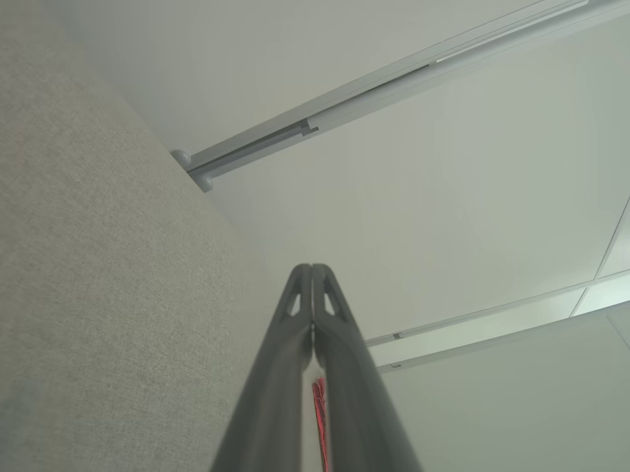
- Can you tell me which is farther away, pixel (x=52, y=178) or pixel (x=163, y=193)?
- Pixel (x=163, y=193).
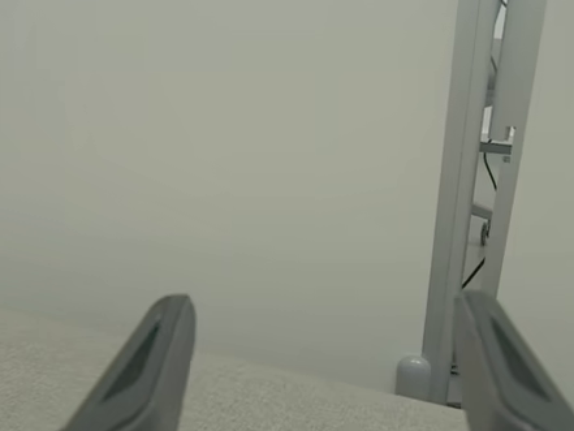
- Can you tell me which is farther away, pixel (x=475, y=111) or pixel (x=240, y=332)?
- Pixel (x=240, y=332).
